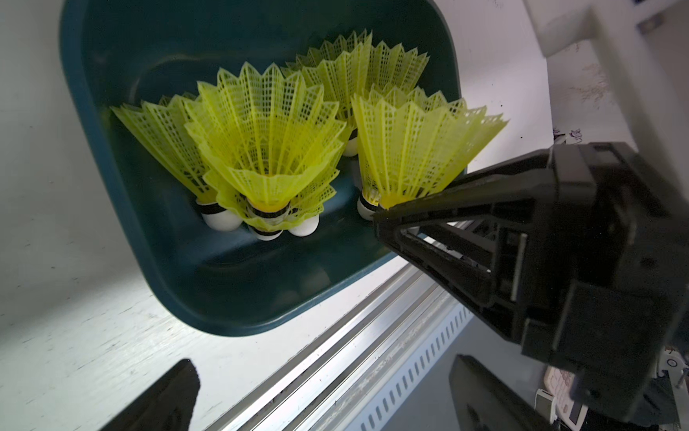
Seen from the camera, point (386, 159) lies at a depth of 14.7 centimeters.
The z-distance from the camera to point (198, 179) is 13.6 centimeters.
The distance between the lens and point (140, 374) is 15.0 centimeters.
